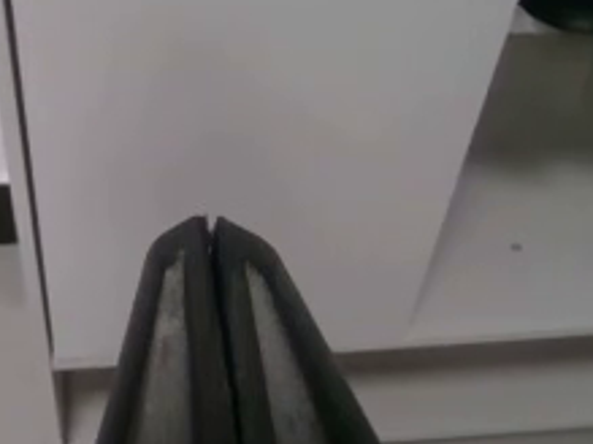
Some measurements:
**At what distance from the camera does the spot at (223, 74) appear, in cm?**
Approx. 47.5 centimetres

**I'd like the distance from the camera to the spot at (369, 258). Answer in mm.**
Approx. 601 millimetres

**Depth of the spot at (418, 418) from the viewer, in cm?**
Approx. 79.6 centimetres

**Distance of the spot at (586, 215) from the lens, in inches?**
Approx. 31.3 inches

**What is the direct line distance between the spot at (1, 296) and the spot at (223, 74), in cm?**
Approx. 44.2 centimetres

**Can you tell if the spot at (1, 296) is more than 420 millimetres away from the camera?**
Yes

